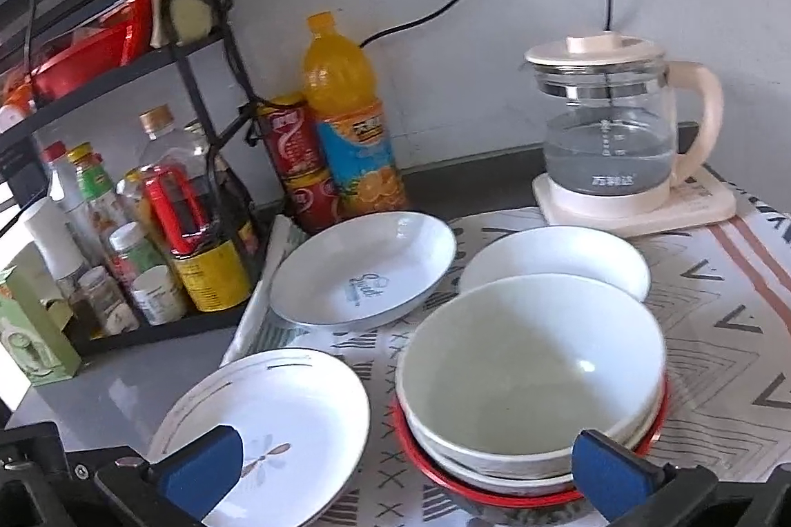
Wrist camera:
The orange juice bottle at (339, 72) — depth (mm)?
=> 532 mm.
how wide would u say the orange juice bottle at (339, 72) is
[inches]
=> 3.1 in.
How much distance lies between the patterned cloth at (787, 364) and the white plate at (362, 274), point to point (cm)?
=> 45.7 cm.
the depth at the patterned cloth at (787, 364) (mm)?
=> 343 mm.
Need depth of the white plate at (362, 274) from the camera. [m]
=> 0.594 m.
